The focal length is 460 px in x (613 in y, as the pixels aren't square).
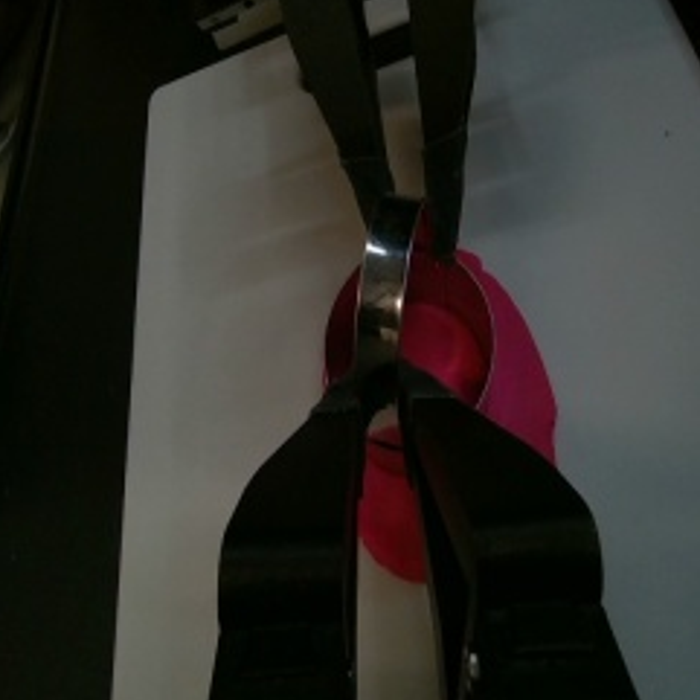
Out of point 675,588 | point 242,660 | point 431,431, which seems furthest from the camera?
point 675,588

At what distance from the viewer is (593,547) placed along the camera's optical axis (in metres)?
0.070

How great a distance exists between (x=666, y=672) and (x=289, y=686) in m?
0.139

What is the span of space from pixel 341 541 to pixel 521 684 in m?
0.030

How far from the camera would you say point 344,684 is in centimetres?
6.6

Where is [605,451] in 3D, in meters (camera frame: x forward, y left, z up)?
(0.160, -0.091, -0.027)

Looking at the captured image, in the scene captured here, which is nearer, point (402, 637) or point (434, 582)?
point (434, 582)

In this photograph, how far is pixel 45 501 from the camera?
0.661 ft

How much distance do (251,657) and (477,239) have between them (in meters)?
0.156

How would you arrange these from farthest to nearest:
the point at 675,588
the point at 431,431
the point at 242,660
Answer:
the point at 675,588 > the point at 431,431 > the point at 242,660

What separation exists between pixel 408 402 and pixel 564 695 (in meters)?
0.067

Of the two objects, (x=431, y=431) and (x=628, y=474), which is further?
(x=628, y=474)

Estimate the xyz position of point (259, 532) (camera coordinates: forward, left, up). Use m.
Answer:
(0.074, 0.015, -0.022)

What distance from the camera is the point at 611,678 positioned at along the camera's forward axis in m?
0.063

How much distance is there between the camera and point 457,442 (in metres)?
0.098

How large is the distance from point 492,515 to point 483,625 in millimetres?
13

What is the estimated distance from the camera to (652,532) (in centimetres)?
15.1

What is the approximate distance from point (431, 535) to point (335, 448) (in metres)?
0.034

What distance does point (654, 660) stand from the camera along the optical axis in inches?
5.61

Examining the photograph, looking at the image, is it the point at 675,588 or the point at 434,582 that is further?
the point at 675,588

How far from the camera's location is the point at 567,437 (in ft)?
0.537

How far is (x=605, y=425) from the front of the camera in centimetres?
16.2

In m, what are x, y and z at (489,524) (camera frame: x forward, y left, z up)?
(0.073, -0.023, -0.021)
